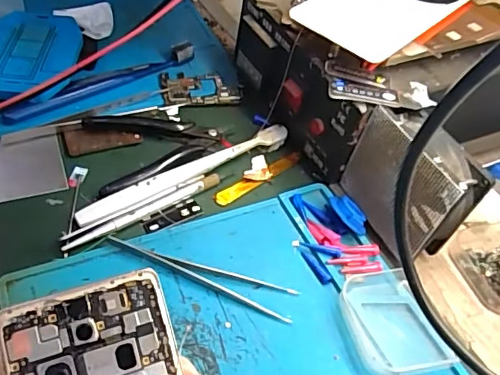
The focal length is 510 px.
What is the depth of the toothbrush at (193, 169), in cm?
39.9
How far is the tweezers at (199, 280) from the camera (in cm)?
33.8
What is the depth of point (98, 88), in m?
0.455
